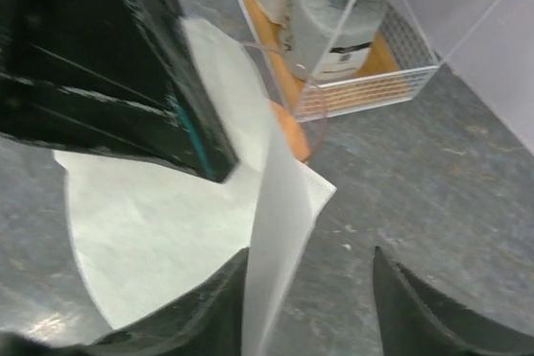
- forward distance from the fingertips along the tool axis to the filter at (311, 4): 402 mm
